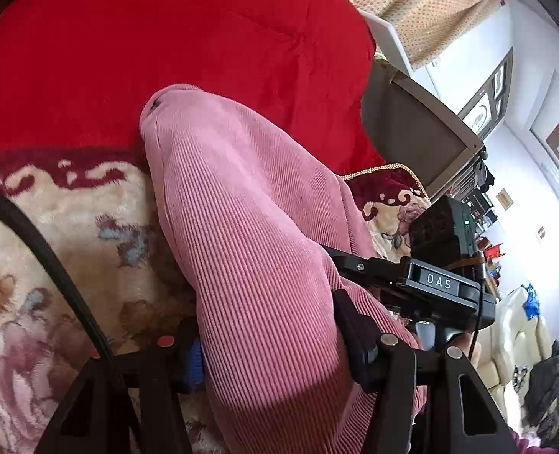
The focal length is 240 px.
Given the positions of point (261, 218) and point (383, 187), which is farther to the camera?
point (383, 187)

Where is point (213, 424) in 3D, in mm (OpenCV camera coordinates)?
(-41, 124, 105)

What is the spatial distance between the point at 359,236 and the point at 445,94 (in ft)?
6.560

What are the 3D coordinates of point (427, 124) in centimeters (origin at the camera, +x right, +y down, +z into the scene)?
(55.0, -38.6, 69.1)

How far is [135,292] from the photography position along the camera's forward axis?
5.37 inches

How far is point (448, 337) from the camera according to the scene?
0.152m

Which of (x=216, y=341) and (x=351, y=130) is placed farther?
(x=351, y=130)

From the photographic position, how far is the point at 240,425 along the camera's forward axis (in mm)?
66

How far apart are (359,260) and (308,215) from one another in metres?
0.055

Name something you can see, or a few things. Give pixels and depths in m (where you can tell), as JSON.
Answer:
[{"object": "pink corduroy garment", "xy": [260, 247], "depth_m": 0.099}, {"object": "floral plush blanket", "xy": [64, 239]}, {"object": "red quilt", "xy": [180, 48], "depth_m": 0.253}]

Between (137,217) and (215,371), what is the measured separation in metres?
0.153

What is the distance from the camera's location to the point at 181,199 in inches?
4.43

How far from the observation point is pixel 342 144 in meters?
0.558

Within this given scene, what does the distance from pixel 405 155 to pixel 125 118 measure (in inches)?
34.00

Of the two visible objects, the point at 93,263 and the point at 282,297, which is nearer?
the point at 282,297

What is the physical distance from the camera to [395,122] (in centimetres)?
77.3

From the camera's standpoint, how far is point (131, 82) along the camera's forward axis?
0.232 meters

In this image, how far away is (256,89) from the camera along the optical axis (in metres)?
0.353
